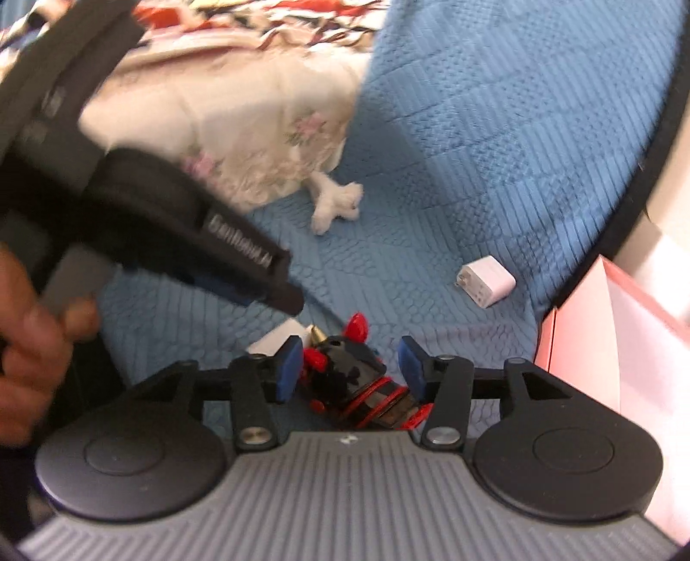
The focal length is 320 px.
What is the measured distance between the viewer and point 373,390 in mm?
180

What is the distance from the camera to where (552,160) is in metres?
0.29

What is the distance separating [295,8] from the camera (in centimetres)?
83.5

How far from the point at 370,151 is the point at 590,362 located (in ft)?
1.21

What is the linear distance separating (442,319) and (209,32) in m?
0.43

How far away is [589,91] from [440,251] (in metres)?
0.28

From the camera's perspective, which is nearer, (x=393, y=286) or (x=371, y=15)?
(x=393, y=286)

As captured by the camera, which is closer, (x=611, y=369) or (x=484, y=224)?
(x=611, y=369)

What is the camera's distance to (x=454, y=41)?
0.983 feet

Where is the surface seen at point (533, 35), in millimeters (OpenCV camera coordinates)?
(205, -260, 242)

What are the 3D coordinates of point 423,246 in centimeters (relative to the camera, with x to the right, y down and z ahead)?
(9.3, -2.7, 40.2)

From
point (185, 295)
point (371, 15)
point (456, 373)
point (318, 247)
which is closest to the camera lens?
point (456, 373)

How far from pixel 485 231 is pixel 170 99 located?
38.4 cm

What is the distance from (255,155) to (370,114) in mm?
169

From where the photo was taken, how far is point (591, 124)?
0.25m

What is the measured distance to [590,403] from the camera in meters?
0.06

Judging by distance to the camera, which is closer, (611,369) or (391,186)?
(611,369)

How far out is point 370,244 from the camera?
379 millimetres

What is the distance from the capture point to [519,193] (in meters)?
0.33

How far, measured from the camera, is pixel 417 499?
40 mm

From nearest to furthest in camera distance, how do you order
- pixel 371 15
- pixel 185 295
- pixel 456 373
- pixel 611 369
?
pixel 456 373 < pixel 611 369 < pixel 185 295 < pixel 371 15

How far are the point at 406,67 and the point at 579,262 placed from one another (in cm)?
32.2

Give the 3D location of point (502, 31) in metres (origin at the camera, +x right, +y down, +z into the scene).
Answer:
(0.175, -0.271, 0.262)
